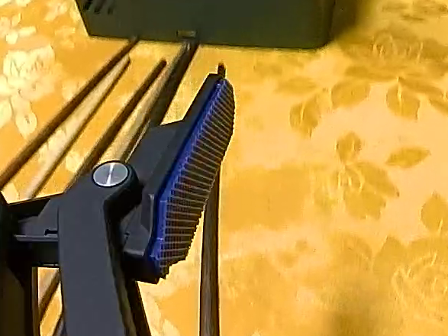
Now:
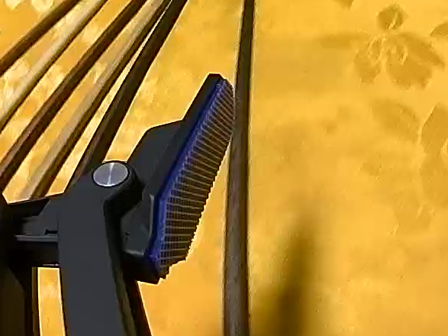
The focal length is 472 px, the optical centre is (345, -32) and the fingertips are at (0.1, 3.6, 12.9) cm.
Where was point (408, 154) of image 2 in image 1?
[362, 284]
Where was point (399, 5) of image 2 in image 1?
[357, 132]
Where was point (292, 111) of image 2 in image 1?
[256, 244]
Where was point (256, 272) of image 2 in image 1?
out of view
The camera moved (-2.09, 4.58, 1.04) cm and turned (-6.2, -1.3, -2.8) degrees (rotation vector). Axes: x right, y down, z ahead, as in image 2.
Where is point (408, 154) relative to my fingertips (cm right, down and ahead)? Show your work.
Same point in image 1: (362, 284)
Lens distortion: too large to triangulate
Estimated depth ≈ 18.0 cm
Right of the camera ≈ 2.6 cm
Down from the camera ≈ 7.6 cm
From the fingertips = (right, down, depth) − fingertips = (2.6, 7.6, 18.0) − (0.1, 3.6, 12.9) = (2.5, 4.0, 5.1) cm
Between the fingers? no
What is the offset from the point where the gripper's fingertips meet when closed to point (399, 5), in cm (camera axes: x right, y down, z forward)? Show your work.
Same point in image 1: (357, 132)
Lens distortion: too large to triangulate
Estimated depth ≈ 25.9 cm
Right of the camera = (x − centre x) × depth / focal length = (399 − 345) × 25.9 / 472 = 3.0 cm
Down from the camera = (y − centre y) × depth / focal length = (5 − (-32)) × 25.9 / 472 = 2.0 cm
From the fingertips = (right, down, depth) − fingertips = (3.0, 2.0, 25.9) − (0.1, 3.6, 12.9) = (2.9, -1.6, 13.0) cm
Between the fingers? no
